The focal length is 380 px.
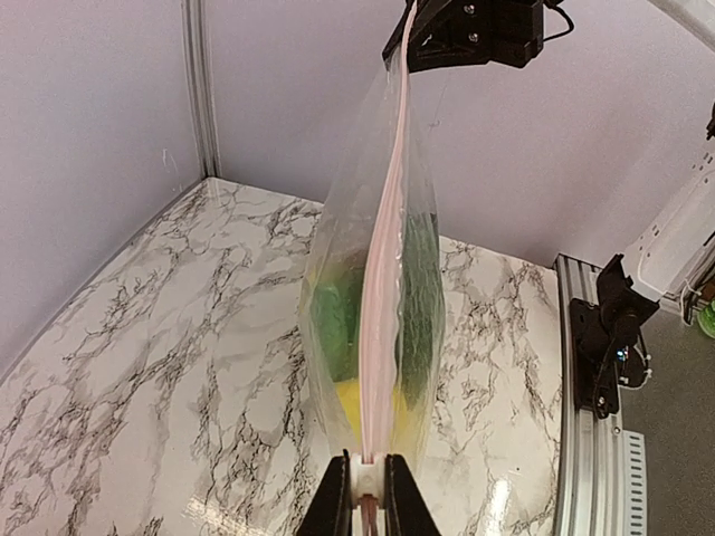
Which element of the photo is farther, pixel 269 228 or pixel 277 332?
pixel 269 228

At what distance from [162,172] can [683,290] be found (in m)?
1.030

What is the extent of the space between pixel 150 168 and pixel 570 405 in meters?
0.764

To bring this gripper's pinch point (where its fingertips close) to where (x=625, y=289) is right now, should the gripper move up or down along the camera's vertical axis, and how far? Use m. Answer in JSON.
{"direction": "up", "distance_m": 0.037}

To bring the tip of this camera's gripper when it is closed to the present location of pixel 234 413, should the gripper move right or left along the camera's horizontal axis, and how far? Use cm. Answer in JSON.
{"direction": "left", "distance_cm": 14.5}

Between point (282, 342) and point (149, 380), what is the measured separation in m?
0.175

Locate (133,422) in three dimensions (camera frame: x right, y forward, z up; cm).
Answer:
(-26.3, 35.2, -16.8)

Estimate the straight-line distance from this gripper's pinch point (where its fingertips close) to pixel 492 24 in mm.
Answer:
254

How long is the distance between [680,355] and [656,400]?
0.137 metres

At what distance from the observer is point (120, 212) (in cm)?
54.9

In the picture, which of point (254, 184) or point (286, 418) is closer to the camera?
point (286, 418)

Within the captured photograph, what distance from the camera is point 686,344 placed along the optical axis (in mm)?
494

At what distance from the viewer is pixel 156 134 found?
57.5cm

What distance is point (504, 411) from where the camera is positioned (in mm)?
407

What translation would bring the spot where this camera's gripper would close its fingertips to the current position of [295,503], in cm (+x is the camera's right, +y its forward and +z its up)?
(-6.8, 22.6, -16.9)

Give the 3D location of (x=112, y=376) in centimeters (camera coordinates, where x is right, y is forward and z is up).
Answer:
(-31.5, 38.7, -12.7)

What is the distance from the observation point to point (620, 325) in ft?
1.227

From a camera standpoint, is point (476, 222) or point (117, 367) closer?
point (117, 367)

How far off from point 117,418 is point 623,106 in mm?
793

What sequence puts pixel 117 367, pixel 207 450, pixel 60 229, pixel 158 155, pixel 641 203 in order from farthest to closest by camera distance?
pixel 158 155, pixel 641 203, pixel 60 229, pixel 117 367, pixel 207 450

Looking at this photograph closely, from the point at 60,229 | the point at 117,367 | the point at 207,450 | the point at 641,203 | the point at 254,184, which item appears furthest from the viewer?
the point at 254,184

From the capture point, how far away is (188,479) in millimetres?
318

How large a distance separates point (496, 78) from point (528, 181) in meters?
0.178

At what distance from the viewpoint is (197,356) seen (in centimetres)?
42.6

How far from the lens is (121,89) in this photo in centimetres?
46.2

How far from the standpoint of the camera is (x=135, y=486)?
0.987ft

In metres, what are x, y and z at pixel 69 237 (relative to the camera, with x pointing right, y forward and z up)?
(-0.453, 0.456, 0.059)
